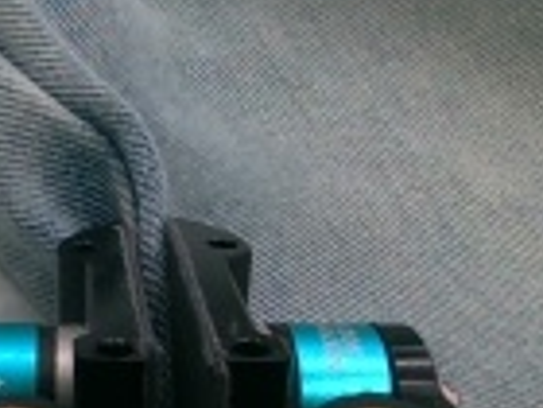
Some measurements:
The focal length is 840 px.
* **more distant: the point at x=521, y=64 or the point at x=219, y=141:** point at x=521, y=64
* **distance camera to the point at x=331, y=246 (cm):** 11.7
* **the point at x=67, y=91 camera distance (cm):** 10.2
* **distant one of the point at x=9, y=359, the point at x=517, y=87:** point at x=517, y=87
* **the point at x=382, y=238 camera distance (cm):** 12.0
